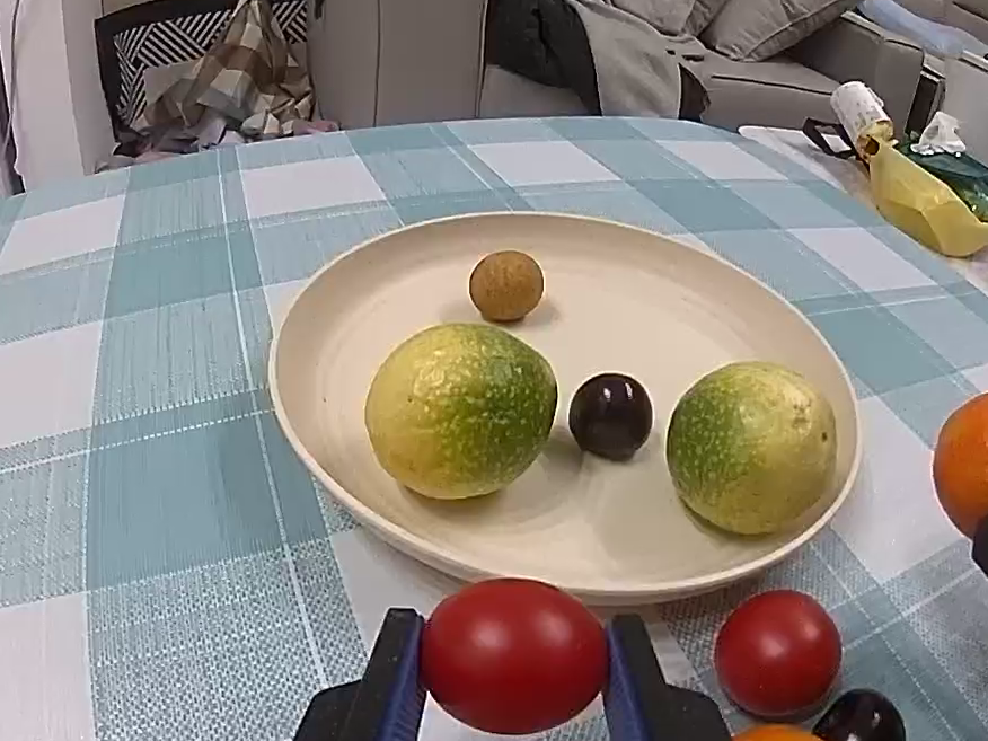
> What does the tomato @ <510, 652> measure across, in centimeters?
3.1 cm
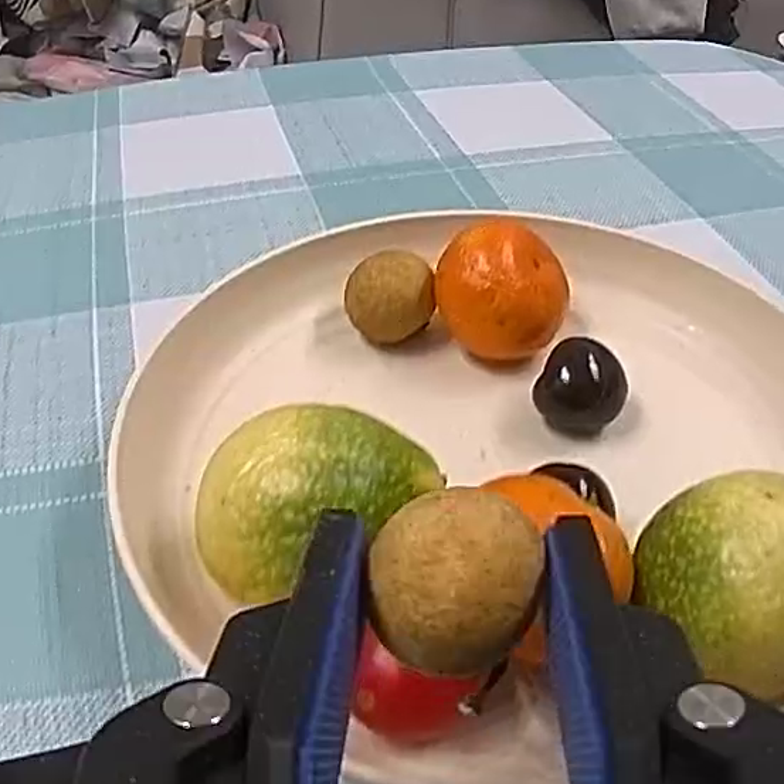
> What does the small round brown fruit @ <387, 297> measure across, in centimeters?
2.7 cm
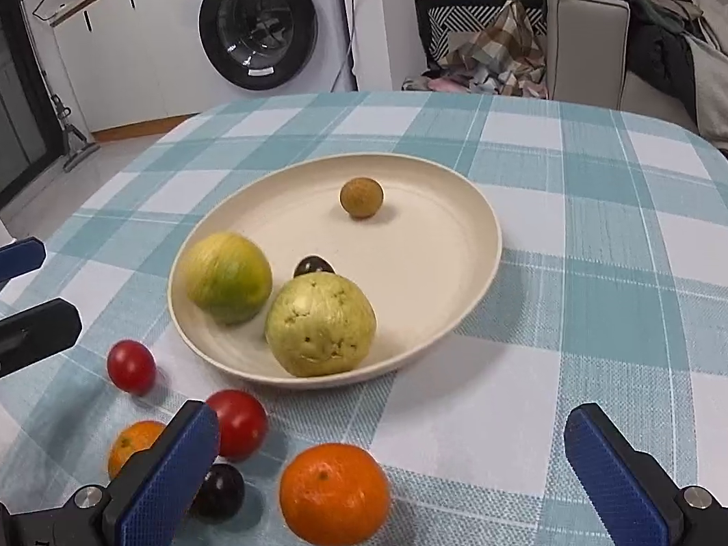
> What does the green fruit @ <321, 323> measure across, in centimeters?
4.7 cm
